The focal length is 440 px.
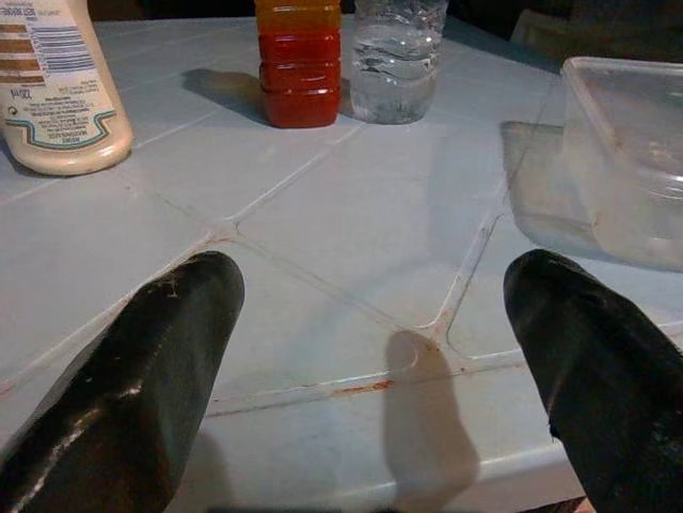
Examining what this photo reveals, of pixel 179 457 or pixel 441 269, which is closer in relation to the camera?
pixel 179 457

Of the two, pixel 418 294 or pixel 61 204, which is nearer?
pixel 418 294

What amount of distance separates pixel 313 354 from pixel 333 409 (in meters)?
0.021

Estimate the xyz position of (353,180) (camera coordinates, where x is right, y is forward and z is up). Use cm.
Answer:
(0.5, 24.3, 4.2)

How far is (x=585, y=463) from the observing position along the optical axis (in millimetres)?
72

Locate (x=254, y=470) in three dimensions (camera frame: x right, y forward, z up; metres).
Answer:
(-0.023, 0.111, -0.055)

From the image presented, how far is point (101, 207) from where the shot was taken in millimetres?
214

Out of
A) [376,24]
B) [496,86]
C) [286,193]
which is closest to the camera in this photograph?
[286,193]

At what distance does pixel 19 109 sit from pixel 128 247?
9.4 centimetres

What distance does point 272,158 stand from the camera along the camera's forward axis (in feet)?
0.860

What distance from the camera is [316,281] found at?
170mm

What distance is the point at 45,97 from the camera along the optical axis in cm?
20.9

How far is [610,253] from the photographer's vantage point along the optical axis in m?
0.192

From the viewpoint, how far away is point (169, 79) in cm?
39.1

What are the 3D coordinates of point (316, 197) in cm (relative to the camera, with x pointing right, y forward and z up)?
(-1.4, 22.6, 3.1)

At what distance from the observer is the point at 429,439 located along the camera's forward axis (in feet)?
0.388

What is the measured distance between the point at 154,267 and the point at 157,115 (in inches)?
7.27

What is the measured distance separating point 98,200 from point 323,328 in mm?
146

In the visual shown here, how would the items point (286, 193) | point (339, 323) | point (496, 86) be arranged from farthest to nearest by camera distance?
point (496, 86) > point (286, 193) > point (339, 323)

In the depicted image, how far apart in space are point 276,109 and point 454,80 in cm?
20.6

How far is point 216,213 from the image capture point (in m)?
0.211

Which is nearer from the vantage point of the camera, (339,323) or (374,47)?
(339,323)

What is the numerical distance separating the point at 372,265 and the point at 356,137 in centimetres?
14.1
